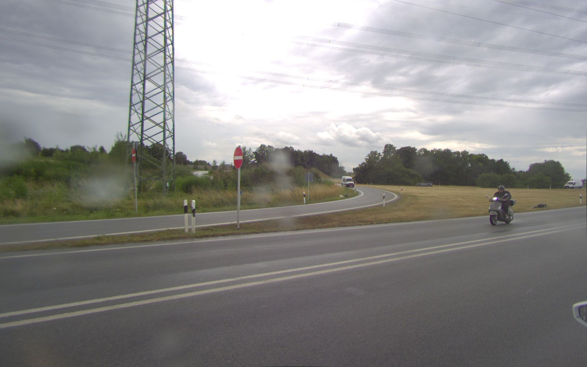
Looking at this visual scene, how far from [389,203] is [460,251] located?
17833mm

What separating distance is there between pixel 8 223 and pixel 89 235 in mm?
5419

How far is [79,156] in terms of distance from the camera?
153ft

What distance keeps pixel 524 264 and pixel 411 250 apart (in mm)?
2156

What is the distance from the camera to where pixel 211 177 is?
3154cm

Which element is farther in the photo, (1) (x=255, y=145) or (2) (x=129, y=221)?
(2) (x=129, y=221)

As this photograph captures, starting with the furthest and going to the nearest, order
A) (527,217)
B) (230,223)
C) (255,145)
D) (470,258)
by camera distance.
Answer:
(527,217) > (230,223) > (255,145) > (470,258)

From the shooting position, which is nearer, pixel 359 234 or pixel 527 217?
pixel 359 234

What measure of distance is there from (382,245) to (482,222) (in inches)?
302

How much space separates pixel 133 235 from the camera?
27.8 feet

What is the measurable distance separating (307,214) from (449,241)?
776 cm

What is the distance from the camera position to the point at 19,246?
22.5ft

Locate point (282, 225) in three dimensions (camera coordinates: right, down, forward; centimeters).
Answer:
(-49, 144, 1132)

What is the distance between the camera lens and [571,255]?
269 inches

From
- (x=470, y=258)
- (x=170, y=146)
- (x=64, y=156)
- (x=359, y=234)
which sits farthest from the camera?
(x=64, y=156)

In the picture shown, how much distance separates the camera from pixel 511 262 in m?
6.18

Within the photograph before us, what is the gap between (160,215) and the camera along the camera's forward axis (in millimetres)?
14224

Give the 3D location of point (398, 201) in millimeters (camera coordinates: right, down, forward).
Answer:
(9470, 1366, 27643)

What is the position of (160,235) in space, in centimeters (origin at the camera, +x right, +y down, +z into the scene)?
(-373, 133, 833)

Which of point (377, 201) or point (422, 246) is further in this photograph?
point (377, 201)

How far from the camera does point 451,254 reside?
6925 millimetres

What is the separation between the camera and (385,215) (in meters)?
16.2

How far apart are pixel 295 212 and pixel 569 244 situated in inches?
432
